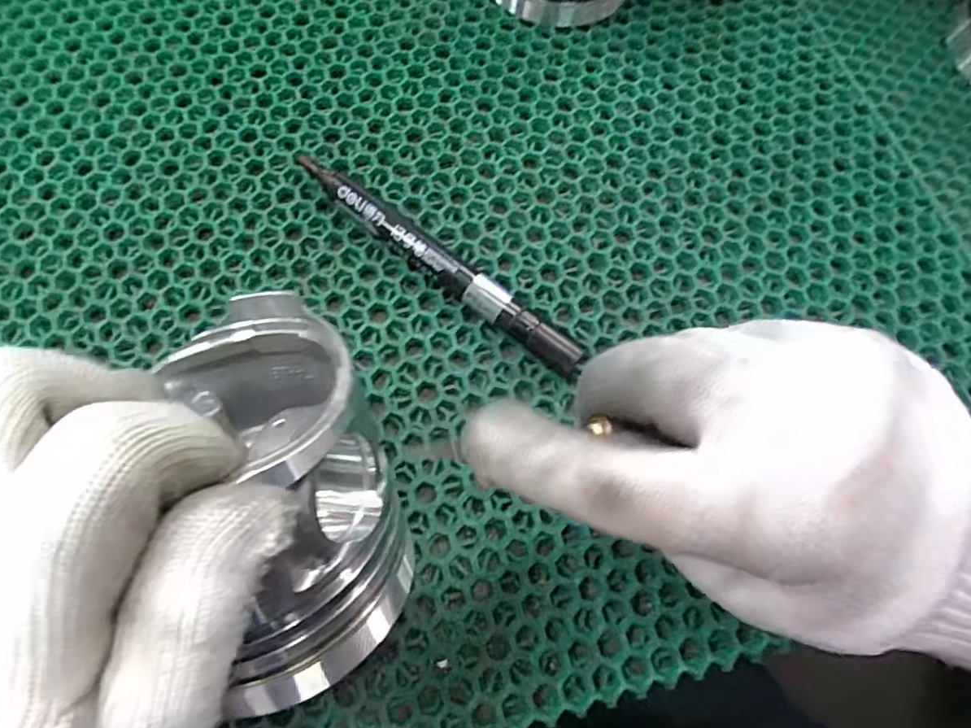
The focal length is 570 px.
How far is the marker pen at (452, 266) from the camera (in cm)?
26.1
